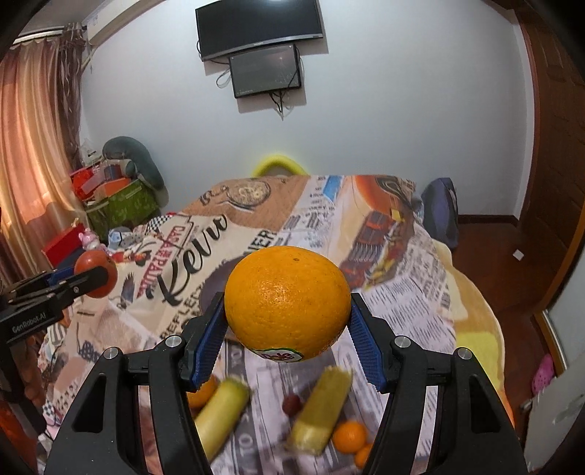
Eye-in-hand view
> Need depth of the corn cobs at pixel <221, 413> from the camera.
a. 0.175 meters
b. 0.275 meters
a. 0.175 meters
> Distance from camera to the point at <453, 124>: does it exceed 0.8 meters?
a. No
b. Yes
b. Yes
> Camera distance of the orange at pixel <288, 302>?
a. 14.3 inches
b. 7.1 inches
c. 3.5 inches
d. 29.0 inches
c. 3.5 inches
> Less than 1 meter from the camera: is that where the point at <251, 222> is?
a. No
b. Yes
b. Yes
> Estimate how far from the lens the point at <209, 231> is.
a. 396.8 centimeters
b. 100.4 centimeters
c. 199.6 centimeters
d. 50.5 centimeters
d. 50.5 centimeters
